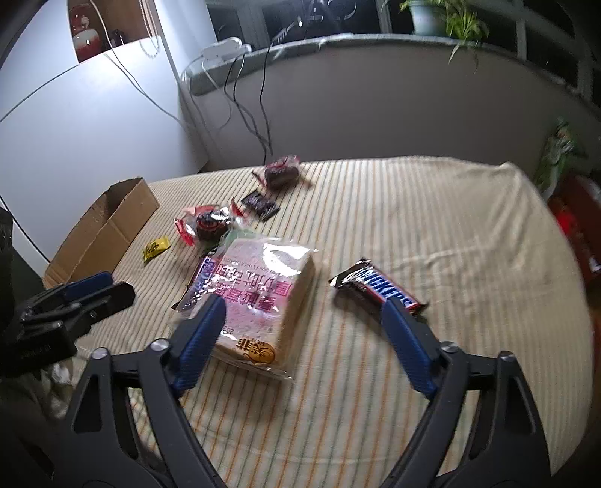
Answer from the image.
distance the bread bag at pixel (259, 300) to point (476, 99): 672 mm
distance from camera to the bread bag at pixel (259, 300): 156 mm
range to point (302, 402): 127 mm
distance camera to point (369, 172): 288 mm
